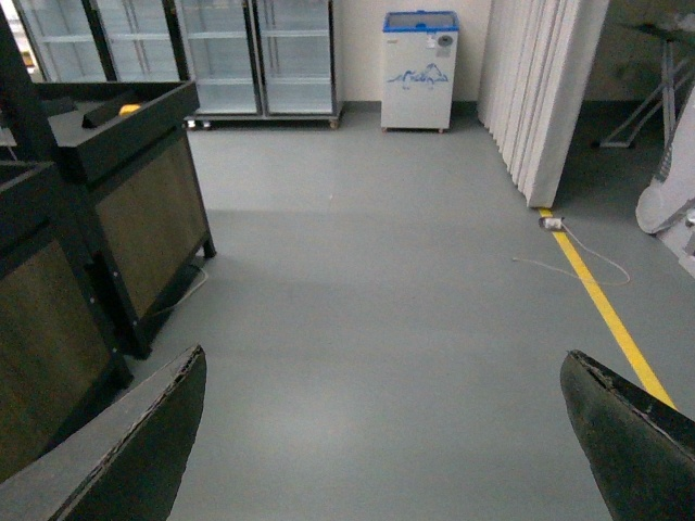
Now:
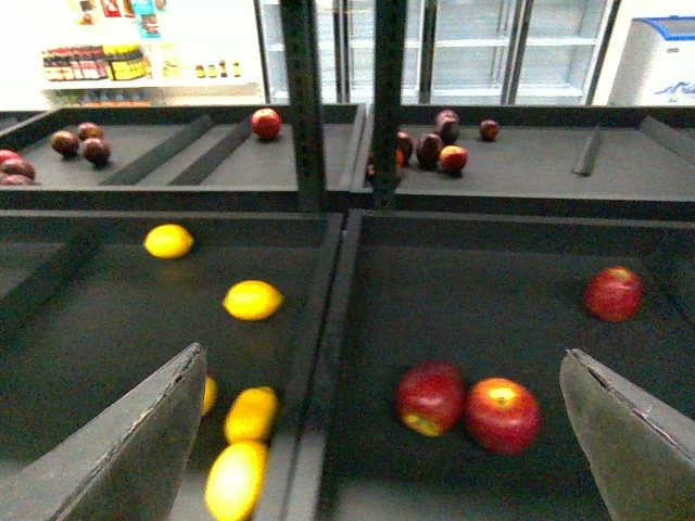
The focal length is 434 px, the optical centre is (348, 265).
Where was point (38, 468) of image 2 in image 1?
on the gripper
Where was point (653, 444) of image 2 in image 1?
on the gripper
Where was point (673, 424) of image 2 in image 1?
on the gripper
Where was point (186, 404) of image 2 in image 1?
on the gripper
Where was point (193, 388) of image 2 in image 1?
on the gripper
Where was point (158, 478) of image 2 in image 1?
on the gripper
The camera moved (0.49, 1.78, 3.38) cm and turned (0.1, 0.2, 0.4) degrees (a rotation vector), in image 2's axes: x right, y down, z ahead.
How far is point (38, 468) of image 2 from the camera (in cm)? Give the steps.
In image 1: it moves with the camera, so can't triangulate
Estimated depth: about 6.3 cm
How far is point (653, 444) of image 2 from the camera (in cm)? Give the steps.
In image 1: it moves with the camera, so can't triangulate
Estimated depth: about 7.3 cm
